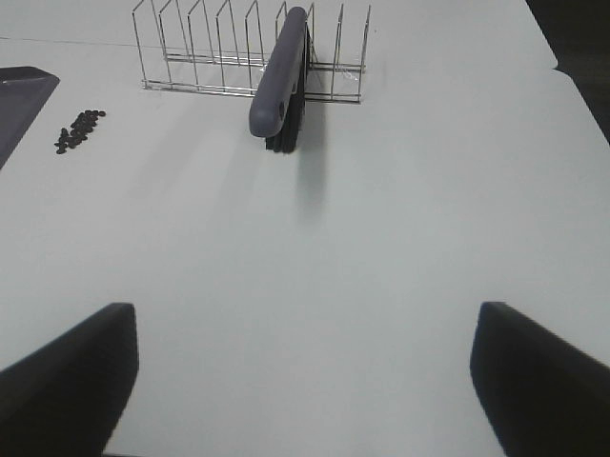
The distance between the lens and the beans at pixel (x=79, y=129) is 589 mm.
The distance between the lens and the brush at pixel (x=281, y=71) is 467 mm.
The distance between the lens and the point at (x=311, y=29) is 763 mm.
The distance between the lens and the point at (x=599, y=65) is 2224 mm.
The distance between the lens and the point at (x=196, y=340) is 399 mm.
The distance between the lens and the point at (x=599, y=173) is 543 mm.
